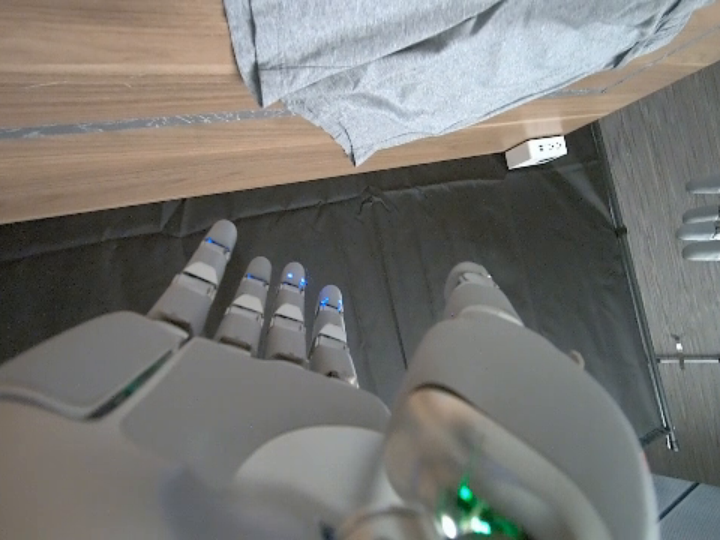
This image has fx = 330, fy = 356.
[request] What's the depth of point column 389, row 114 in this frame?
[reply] 47cm
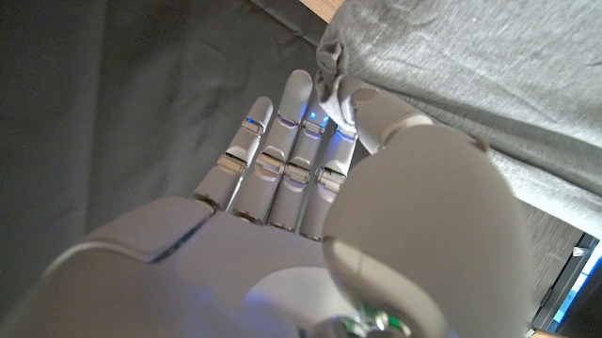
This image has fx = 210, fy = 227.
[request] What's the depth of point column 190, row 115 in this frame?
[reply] 36cm
